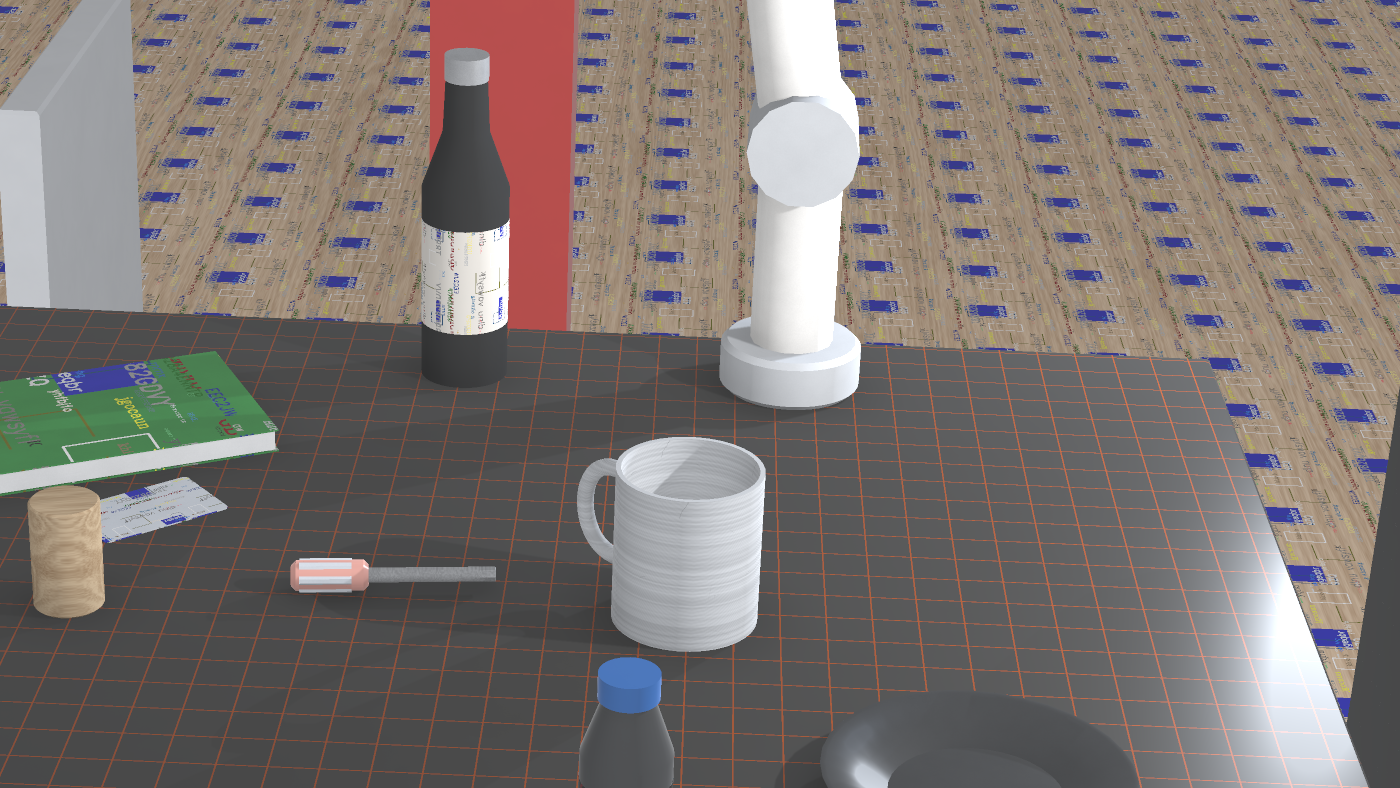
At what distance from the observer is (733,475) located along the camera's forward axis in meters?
1.67

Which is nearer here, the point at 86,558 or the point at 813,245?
the point at 86,558

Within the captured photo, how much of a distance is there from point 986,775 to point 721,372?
526 mm

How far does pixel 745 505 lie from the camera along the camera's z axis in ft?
5.28

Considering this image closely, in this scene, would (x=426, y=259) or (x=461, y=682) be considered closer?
(x=461, y=682)

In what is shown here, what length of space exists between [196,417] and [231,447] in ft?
0.13

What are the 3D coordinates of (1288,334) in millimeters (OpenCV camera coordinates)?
(933, -94, 4482)

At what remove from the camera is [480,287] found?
6.331 feet

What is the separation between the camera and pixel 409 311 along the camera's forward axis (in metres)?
4.42

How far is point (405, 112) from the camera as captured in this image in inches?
208.29

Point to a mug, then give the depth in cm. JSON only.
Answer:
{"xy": [681, 544], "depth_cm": 160.5}

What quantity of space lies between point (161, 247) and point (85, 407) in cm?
280.3

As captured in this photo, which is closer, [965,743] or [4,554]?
[965,743]

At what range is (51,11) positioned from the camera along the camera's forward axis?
577.8 centimetres

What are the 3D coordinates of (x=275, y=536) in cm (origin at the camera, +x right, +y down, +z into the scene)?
(-26.2, 8.8, 174.3)

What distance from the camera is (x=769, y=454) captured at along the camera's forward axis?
74.04 inches

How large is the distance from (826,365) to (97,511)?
541 millimetres

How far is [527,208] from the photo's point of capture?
4104mm
